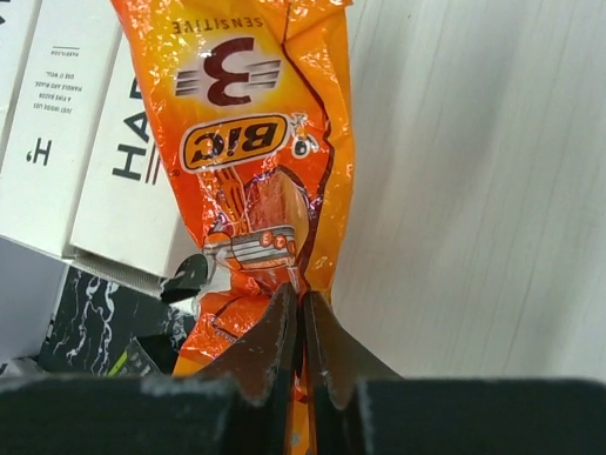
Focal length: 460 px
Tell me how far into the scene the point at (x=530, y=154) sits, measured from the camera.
16.1 cm.
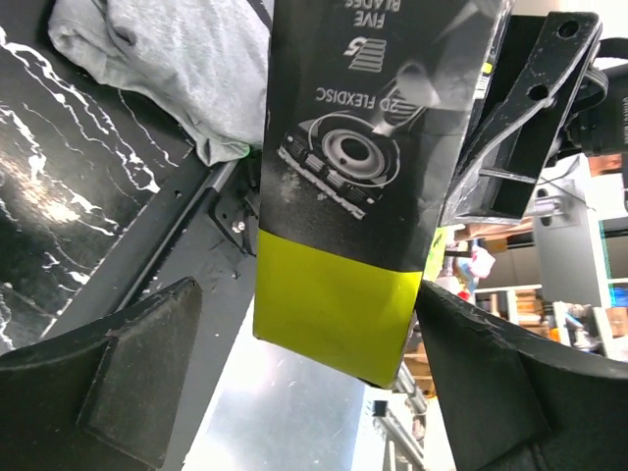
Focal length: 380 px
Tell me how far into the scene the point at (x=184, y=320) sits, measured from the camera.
12.5 cm.
